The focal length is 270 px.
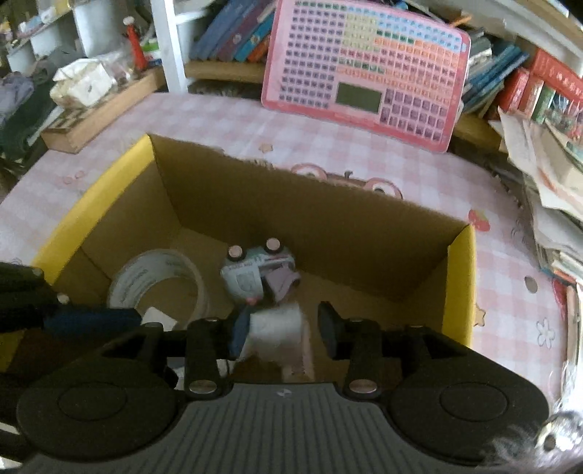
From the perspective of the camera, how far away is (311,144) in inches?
14.16

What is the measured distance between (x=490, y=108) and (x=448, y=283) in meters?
0.46

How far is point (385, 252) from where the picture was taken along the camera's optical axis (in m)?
0.18

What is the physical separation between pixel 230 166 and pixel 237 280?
0.08 m

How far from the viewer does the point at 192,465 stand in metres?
0.03

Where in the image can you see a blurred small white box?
(279, 330)

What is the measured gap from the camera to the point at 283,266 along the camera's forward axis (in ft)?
0.69

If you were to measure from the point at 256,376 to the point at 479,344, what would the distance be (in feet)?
0.70

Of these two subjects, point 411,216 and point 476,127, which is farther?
point 476,127

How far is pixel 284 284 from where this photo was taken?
0.20 m

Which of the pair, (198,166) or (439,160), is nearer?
(198,166)

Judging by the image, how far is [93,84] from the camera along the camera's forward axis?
37.1 centimetres

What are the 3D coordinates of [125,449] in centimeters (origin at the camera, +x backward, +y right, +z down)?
(-3.2, -2.8, 3.7)

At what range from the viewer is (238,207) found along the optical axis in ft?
0.68

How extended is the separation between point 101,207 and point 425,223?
212 mm

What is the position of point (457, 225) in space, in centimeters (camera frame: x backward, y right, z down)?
(-13.4, 10.2, -1.0)

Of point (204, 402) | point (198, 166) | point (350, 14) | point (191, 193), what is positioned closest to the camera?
point (204, 402)

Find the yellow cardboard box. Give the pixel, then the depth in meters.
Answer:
(460, 277), 0.122 meters

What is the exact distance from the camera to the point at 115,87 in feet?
1.40
